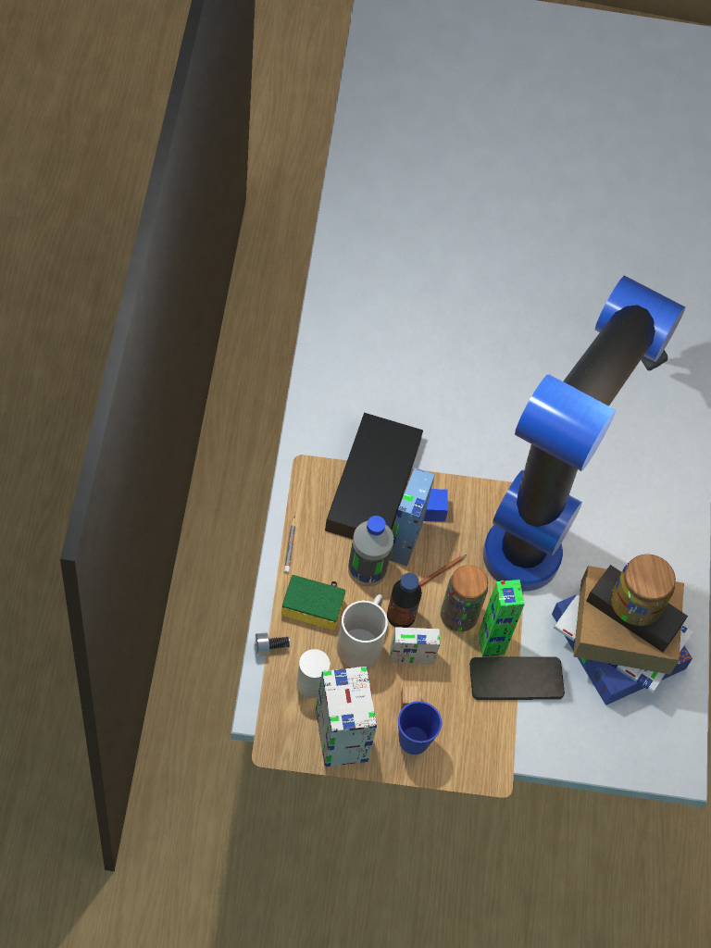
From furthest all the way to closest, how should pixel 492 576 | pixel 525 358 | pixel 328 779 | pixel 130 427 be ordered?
pixel 328 779 → pixel 525 358 → pixel 492 576 → pixel 130 427

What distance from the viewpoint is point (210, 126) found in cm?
317.7

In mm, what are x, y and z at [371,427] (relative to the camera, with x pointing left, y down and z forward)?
(-29, -83, 3000)

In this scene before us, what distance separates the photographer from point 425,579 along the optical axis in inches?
114.07

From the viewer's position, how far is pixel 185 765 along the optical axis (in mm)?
3568

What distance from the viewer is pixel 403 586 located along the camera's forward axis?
2749 millimetres

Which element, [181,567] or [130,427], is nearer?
[130,427]

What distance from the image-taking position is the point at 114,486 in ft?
8.34

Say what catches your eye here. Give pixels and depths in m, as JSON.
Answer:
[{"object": "box", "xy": [345, 716], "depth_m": 2.601}, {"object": "sponge", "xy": [313, 602], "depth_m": 2.822}]

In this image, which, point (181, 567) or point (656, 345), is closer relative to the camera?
point (656, 345)

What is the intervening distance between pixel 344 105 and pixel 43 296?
42.10 inches

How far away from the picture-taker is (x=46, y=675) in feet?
11.95

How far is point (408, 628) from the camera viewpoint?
108.90 inches

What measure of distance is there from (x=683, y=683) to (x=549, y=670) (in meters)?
0.23

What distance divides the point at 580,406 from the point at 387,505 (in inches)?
22.44

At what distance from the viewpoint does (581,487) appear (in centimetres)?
302.6

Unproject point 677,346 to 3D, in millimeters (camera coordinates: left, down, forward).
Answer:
(-608, -241, 3199)

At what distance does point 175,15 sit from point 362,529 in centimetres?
234.4
